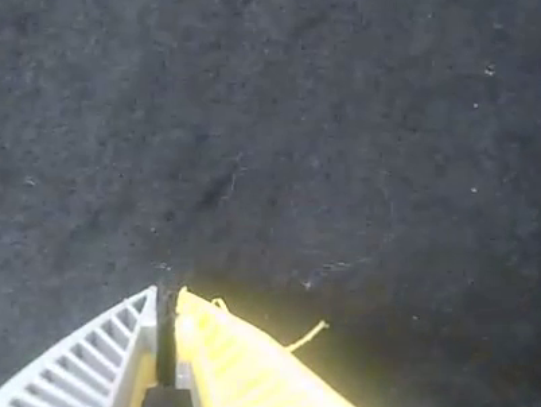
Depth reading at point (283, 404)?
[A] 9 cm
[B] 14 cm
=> [A]
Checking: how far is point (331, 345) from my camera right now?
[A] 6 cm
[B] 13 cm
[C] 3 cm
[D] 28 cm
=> [B]
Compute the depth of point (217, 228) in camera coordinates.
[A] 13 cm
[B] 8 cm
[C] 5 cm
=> [A]
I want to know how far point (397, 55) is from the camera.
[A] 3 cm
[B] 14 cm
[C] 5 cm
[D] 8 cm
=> [B]
